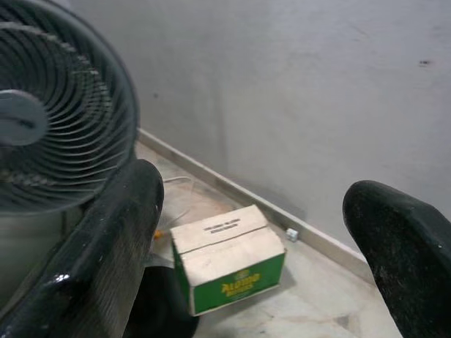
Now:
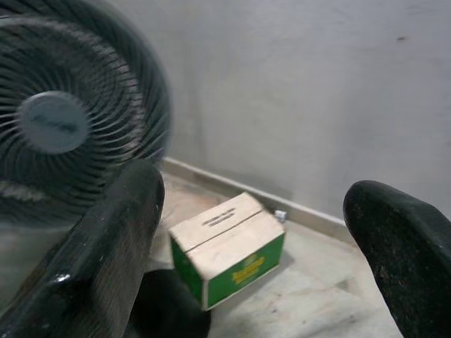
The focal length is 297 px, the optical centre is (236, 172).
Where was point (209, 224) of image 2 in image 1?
[211, 231]
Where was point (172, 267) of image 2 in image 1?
[173, 266]
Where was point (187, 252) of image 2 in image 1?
[182, 254]
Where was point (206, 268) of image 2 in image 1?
[194, 274]
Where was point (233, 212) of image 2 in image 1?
[237, 223]
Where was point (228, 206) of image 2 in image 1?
[233, 216]
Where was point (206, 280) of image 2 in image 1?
[192, 286]
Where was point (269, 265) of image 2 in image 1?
[267, 284]
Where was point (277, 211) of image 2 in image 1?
[289, 230]
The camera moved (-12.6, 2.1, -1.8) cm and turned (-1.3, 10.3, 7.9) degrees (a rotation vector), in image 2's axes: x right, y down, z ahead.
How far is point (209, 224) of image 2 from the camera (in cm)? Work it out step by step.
Same point in image 1: (211, 231)
Lens distortion: small
With the camera's turn undone = (211, 231) rotated by (1.3, -10.3, -7.9) degrees = (164, 232)
Disparity in x = 164 - 209 = -45 px
Pixels from centre = 164 - 236 = -72 px
Depth = (focal length · move right - pixels from centre · move ahead) / disparity = (297 · (-12.6) - (-72) · (-1.8)) / (-45) = (-3742.2 - 129.6) / (-45) = -3871.8 / (-45) = 86.0 cm
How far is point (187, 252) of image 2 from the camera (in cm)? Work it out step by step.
Same point in image 1: (182, 254)
Lens distortion: small
With the camera's turn undone = (182, 254) rotated by (1.3, -10.3, -7.9) degrees = (137, 261)
Disparity in x = 137 - 187 = -50 px
Pixels from centre = 137 - 236 = -99 px
Depth = (focal length · move right - pixels from centre · move ahead) / disparity = (297 · (-12.6) - (-99) · (-1.8)) / (-50) = (-3742.2 - 178.2) / (-50) = -3920.4 / (-50) = 78.4 cm
